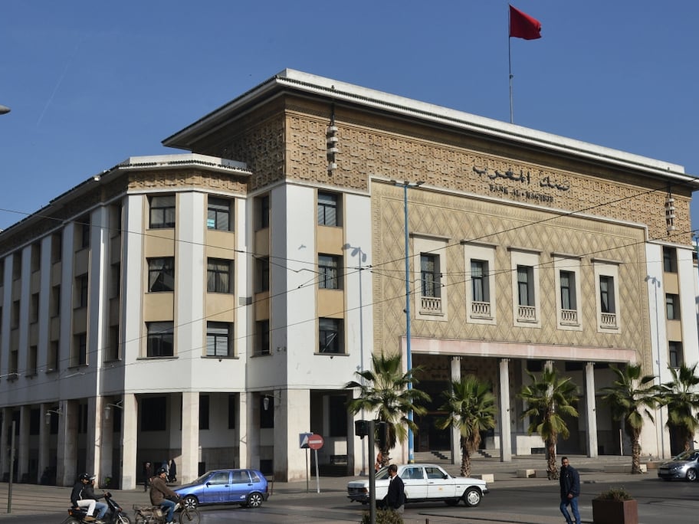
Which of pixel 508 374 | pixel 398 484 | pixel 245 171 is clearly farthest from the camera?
pixel 508 374

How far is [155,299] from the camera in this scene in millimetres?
45957

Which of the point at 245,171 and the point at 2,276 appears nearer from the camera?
the point at 245,171

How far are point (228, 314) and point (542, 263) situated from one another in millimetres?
19692

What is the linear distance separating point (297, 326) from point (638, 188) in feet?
93.2

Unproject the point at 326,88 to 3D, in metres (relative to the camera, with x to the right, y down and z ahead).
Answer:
(-1.12, -8.60, 45.98)

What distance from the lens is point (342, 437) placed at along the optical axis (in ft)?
162

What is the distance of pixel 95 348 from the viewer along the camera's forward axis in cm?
4802

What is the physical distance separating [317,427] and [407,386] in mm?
8145

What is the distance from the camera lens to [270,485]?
41890mm

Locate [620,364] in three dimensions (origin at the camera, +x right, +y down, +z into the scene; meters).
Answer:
(17.29, 6.53, 58.72)

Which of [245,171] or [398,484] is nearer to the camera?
[398,484]

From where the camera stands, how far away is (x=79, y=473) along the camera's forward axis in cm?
4952

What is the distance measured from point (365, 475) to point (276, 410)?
17.3ft

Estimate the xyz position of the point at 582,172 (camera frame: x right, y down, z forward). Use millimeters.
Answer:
(14599, -5606, 57821)

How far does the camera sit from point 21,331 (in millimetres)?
59164

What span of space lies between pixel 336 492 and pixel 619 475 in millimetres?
16590

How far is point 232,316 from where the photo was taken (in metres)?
46.6

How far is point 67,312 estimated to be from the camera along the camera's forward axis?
52.2 meters

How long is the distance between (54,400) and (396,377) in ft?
73.6

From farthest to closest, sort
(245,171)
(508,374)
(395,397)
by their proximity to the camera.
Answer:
(508,374), (245,171), (395,397)

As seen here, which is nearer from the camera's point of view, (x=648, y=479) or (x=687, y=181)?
(x=648, y=479)

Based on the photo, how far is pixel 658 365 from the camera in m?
59.7
